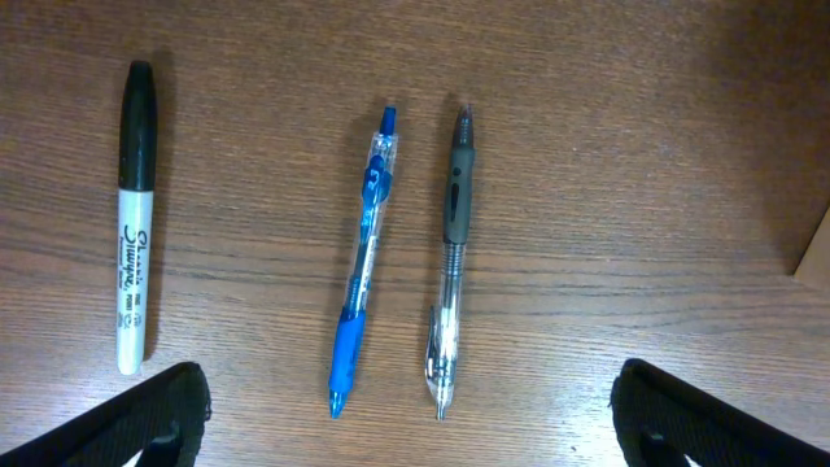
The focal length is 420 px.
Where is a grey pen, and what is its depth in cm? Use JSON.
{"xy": [450, 261], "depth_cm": 18.4}
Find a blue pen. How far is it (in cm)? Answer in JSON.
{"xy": [365, 261], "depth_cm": 18.1}
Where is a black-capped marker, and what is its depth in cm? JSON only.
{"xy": [134, 221], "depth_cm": 17.2}
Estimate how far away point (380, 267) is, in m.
0.192
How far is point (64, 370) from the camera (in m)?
0.198
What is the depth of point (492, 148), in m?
0.182
